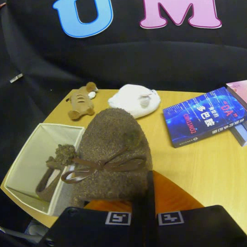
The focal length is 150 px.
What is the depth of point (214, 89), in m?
0.737
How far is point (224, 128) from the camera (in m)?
0.429
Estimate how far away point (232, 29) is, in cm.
48.2
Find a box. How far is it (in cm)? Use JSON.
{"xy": [32, 161], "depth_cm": 33.6}
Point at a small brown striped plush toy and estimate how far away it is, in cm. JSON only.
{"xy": [81, 101], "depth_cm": 64.6}
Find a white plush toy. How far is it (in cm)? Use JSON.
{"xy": [135, 100], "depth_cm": 52.7}
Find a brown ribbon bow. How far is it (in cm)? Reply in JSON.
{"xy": [98, 167], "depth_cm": 12.4}
